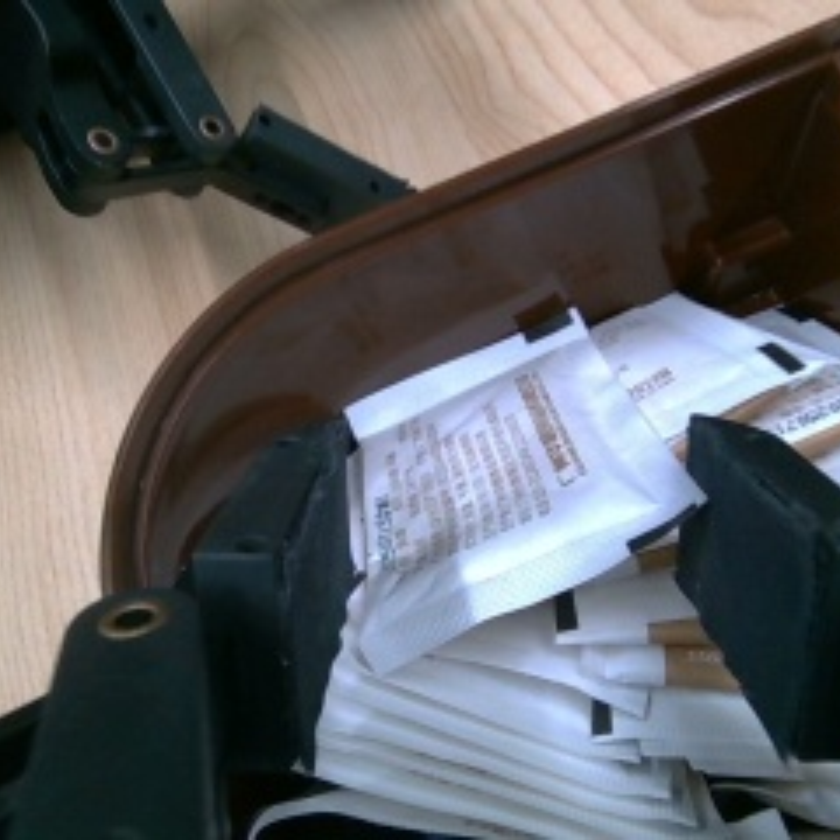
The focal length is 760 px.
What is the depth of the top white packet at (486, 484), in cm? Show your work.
True size ≈ 4.7 cm
Endpoints: (364, 540), (638, 415)
Size in the image = √((638 − 364)² + (540 − 415)²) = 301 px
Depth = focal length × true size / size in the image = 760 × 4.7 / 301 = 11.9 cm
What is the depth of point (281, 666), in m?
0.071
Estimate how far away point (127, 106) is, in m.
0.144
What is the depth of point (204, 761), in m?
0.052
